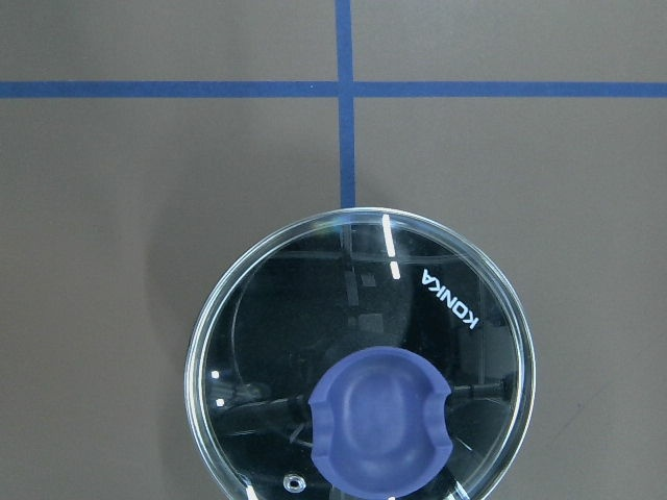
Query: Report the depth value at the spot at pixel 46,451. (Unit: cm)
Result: Roughly 31.7 centimetres
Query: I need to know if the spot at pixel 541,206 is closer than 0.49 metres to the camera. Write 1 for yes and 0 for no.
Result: 1
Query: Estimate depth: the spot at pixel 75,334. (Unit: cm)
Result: Roughly 31.2 centimetres
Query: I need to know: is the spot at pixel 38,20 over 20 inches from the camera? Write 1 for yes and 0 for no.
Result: 0
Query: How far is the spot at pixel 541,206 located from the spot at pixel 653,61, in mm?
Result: Roughly 126 millimetres
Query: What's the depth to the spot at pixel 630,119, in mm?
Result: Roughly 332 millimetres
